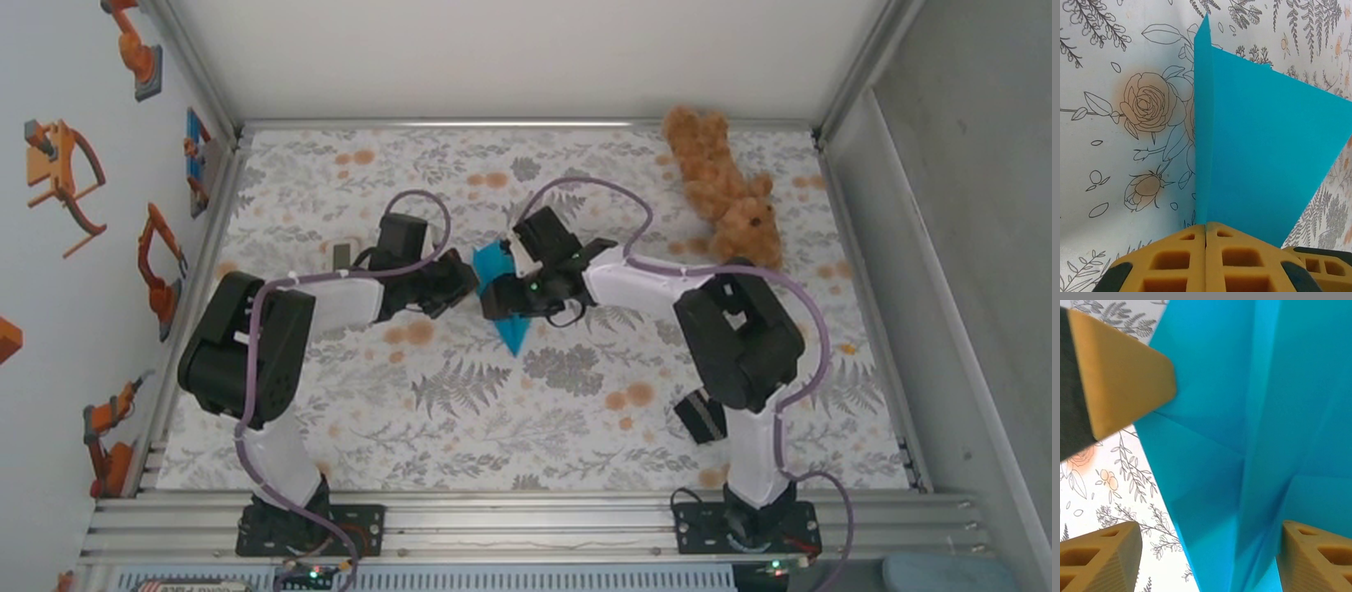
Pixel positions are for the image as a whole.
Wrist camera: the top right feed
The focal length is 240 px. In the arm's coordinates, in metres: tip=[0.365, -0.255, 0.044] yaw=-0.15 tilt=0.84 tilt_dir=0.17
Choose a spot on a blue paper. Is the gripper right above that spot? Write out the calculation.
Blue paper: pixel (1264, 152)
Going straight down, the gripper lands at: (1155, 209)
Gap right in the image ≈ 0.036 m
Gap up in the image ≈ 0.028 m
Image right, in the arm's axes = (cos(yaw), sin(yaw)) = (cos(-0.15), sin(-0.15)) = (0.989, -0.149)
Image up, in the arm's axes = (-sin(yaw), cos(yaw)) = (0.149, 0.989)
Move = gap right * image right + gap up * image up = 0.036 * (0.989, -0.149) + 0.028 * (0.149, 0.989) = (0.040, 0.022) m
Target = tip + move = (0.365, -0.255) + (0.040, 0.022) = (0.405, -0.233) m
Distance to move = sqrt(0.040^2 + 0.022^2) = 0.046 m
Lined up (within 0.02 m)? 0.046 >= 0.02, so no
